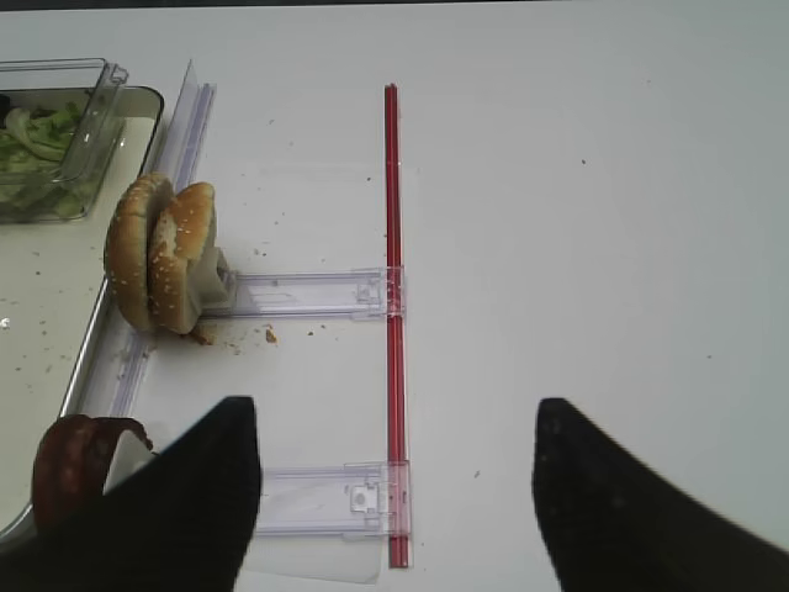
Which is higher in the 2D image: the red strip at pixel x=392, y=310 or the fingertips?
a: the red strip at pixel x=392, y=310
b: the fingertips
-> a
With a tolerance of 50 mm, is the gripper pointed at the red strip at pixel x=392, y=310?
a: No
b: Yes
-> a
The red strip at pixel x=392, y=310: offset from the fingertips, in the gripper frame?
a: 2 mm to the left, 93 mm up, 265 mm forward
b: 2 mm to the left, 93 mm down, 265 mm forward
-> b
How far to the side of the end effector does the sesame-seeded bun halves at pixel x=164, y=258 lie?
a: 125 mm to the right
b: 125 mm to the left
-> b
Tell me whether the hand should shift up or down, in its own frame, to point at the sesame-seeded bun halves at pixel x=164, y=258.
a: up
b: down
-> b
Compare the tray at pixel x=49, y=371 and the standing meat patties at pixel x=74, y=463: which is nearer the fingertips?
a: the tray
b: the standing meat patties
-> b
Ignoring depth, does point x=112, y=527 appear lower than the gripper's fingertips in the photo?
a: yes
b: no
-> a
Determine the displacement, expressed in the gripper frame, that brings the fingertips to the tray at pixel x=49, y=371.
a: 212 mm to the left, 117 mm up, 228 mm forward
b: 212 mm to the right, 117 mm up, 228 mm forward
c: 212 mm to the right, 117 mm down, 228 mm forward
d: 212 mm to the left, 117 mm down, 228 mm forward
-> d
